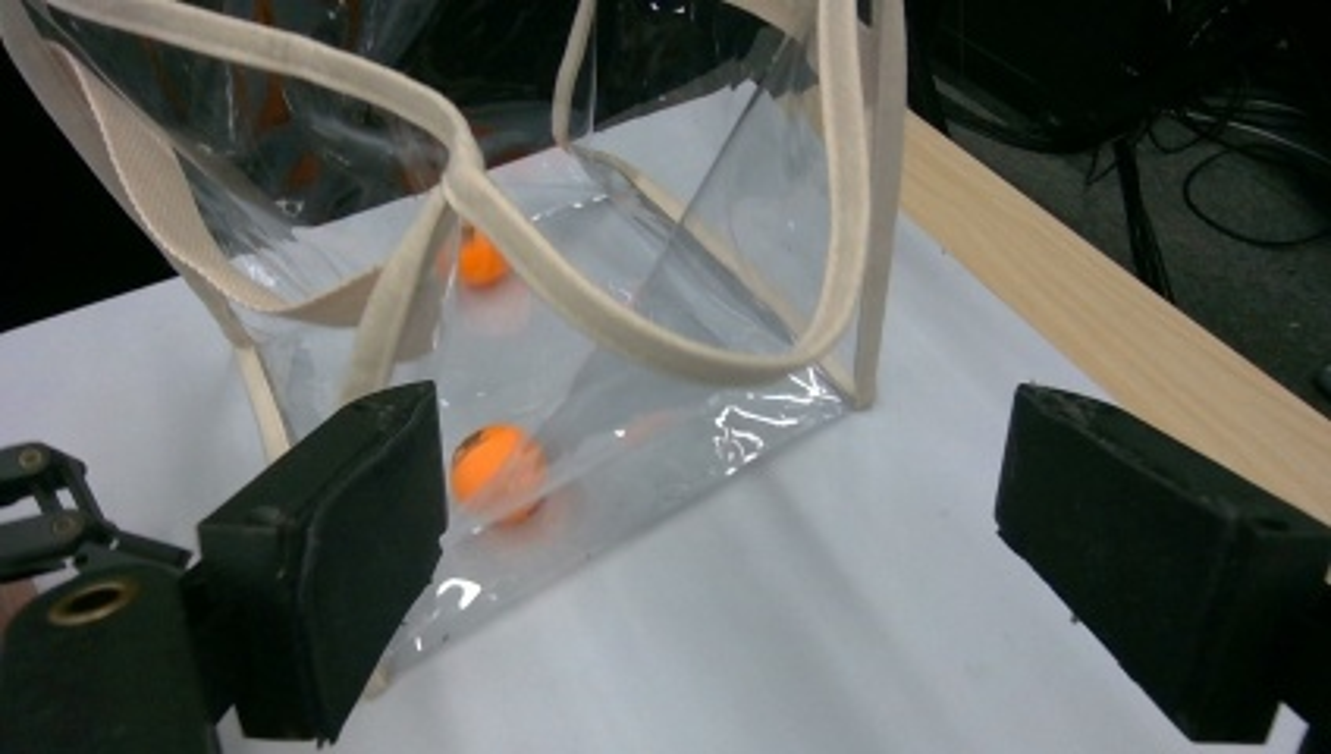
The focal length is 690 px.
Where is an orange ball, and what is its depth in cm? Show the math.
Pixel: (497, 463)
Edges: (482, 510), (516, 429)
Apparent size = √((516 - 482)² + (510 - 429)²) = 88 px
Physical size ≈ 3.8 cm
Depth = focal length × physical size / apparent size = 690 × 3.8 / 88 = 29.8 cm
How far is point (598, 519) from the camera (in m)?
0.295
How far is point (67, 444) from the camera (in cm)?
32.7
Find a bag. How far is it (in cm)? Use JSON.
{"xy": [654, 249], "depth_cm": 39.3}
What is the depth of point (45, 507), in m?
0.198
